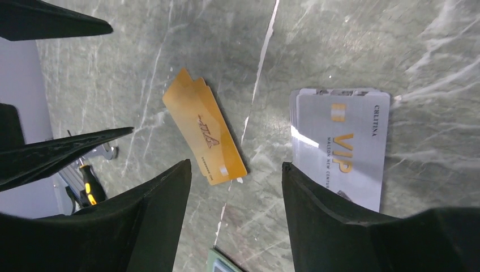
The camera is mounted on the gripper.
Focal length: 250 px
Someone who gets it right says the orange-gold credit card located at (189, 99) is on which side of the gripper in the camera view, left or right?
left

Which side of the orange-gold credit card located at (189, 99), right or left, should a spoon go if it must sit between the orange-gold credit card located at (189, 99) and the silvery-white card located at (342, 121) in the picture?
right

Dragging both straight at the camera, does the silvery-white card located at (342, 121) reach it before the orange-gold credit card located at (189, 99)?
yes

